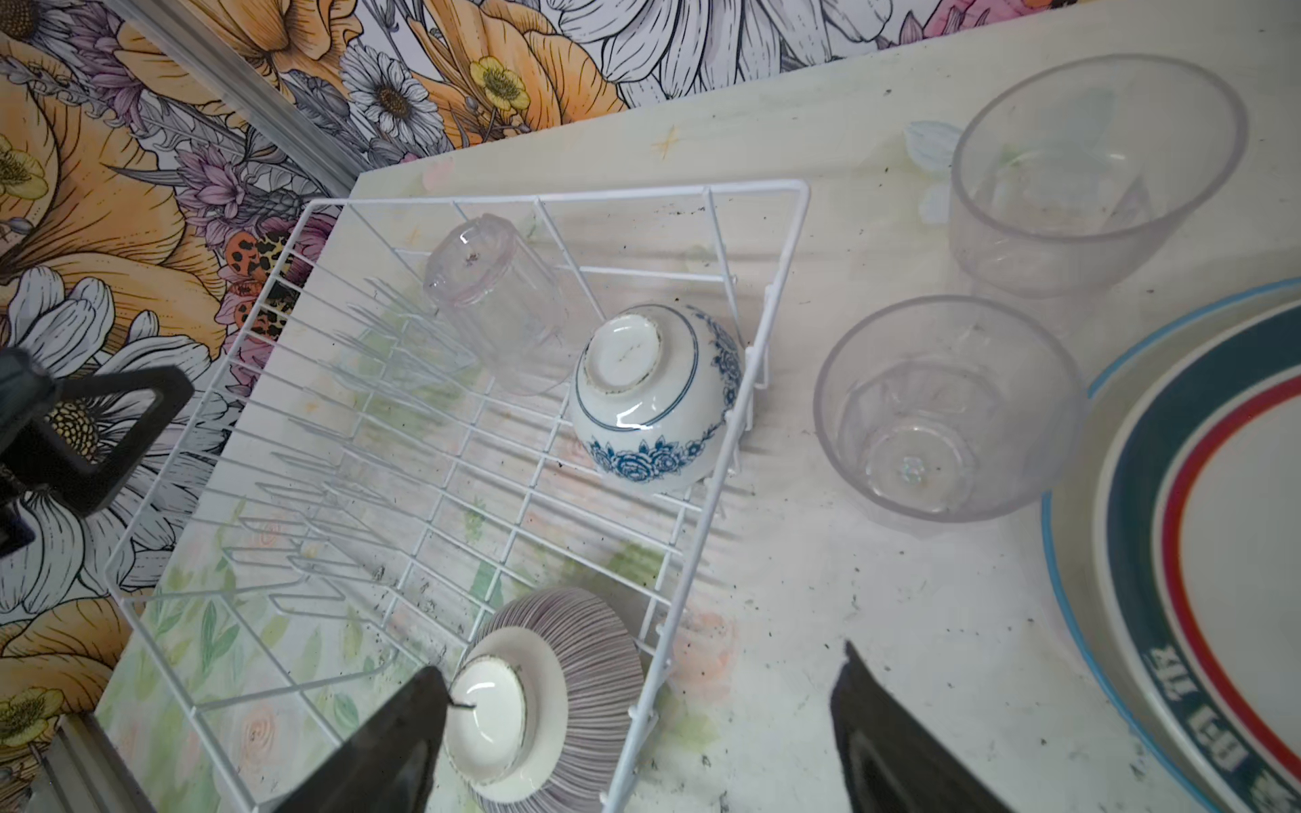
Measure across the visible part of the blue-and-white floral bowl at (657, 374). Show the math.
Actual size ≈ 10.0 cm
Edge pixels: (624, 488), (678, 309)
Apparent size = √((678 - 624)² + (488 - 309)²) = 187 px
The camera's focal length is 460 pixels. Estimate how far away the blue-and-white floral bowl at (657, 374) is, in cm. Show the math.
Distance from the camera = focal length · actual size / apparent size = 460 · 10.0 / 187 = 24.6 cm
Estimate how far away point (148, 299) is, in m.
0.545
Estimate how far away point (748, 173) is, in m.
0.357
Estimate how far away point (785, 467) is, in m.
0.271
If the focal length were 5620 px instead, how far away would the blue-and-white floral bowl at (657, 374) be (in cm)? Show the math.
Distance from the camera = focal length · actual size / apparent size = 5620 · 10.0 / 187 = 300.5 cm
